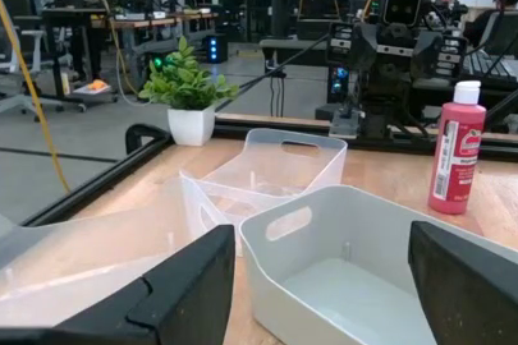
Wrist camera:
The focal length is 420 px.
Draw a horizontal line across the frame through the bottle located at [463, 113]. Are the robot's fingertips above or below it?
Below.
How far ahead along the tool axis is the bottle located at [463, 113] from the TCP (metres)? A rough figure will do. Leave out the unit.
0.38
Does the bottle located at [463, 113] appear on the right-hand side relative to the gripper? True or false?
True.
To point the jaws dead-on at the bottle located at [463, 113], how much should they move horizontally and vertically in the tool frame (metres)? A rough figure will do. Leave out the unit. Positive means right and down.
0.20, 0.05
